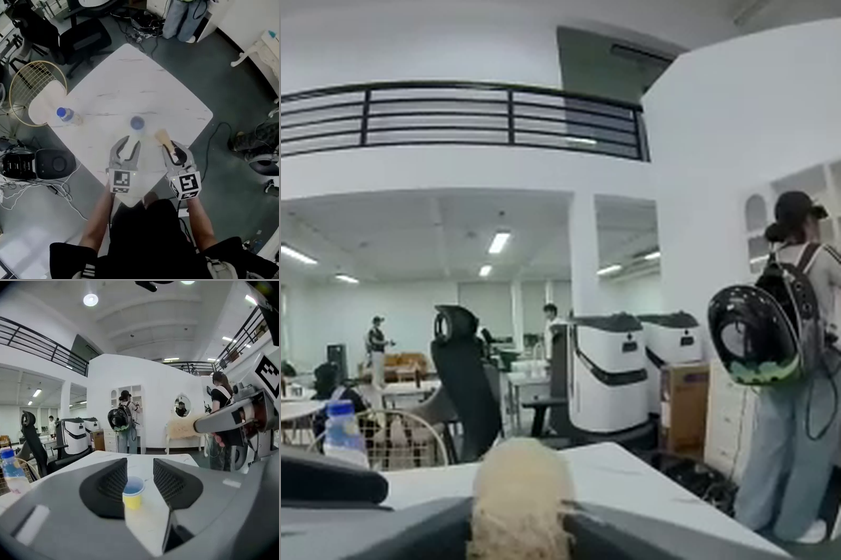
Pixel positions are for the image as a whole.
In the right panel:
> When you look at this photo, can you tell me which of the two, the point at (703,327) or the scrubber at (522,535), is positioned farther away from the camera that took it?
Ranking the point at (703,327) and the scrubber at (522,535) by depth, the farther comes out as the point at (703,327).
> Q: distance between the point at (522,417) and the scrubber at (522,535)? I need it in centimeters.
The distance of the point at (522,417) from the scrubber at (522,535) is about 339.5 cm.
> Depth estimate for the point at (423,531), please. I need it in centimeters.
The distance from the camera to the point at (423,531) is 5.8 cm.
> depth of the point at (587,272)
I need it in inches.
From the viewpoint of this photo, the point at (587,272) is 126.8 in away.
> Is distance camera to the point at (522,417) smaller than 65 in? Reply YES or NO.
NO
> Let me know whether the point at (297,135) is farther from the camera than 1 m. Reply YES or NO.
YES
